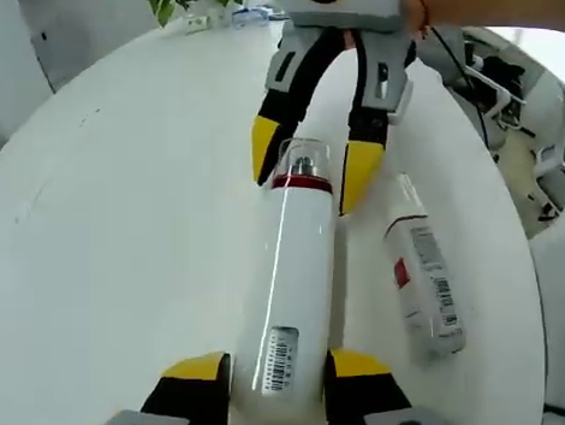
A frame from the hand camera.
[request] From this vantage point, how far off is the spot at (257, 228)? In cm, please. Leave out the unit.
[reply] 17.4
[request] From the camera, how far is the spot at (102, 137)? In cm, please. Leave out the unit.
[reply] 27.2
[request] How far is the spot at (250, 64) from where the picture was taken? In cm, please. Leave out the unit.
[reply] 37.3
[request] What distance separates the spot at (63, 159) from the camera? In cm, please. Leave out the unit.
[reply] 25.9
